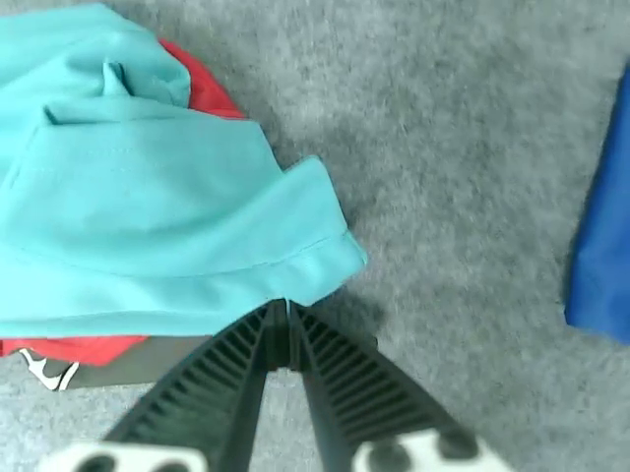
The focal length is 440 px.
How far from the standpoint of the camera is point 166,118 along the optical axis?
167mm

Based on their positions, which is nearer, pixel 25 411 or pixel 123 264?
pixel 123 264

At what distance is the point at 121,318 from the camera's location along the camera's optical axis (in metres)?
0.182

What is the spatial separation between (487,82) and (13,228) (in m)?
0.228

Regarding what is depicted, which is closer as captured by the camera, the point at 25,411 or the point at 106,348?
the point at 106,348

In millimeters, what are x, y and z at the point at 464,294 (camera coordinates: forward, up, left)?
(254, -33, -86)

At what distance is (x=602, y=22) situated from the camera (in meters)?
0.234

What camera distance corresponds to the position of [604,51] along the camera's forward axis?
0.236m

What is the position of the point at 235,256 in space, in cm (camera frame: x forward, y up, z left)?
(18.2, -0.8, 3.2)

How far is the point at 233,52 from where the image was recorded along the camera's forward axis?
0.777ft

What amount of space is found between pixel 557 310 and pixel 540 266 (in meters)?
0.028

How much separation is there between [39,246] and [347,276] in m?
0.117

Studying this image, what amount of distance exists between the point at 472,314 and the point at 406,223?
6.6 centimetres

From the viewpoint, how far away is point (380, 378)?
0.313 ft

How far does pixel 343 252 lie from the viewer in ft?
0.630

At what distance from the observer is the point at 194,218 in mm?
176

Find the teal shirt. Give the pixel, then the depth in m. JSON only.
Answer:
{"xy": [148, 216], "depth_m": 0.164}

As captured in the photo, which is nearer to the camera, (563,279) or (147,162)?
(147,162)
